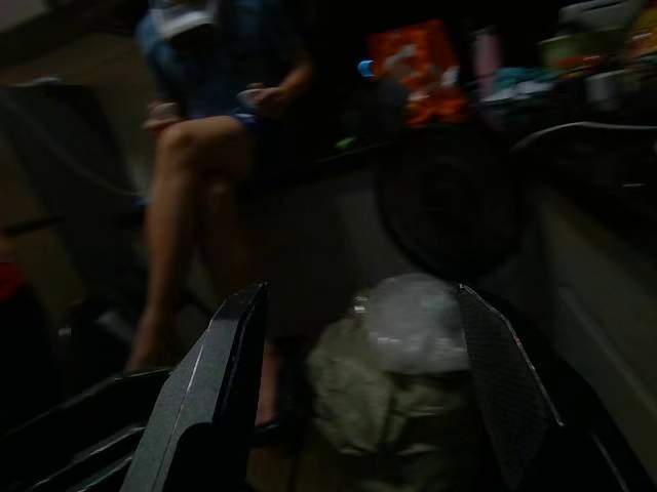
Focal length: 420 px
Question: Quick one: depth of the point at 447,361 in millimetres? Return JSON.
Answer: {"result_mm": 903}

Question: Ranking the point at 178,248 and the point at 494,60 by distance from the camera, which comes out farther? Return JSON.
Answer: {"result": "point at 494,60"}

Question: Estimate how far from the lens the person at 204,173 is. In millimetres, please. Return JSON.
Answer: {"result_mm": 997}

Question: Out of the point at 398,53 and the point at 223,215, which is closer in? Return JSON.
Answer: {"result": "point at 223,215"}

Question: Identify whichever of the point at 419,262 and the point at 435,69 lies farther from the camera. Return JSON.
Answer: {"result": "point at 435,69"}

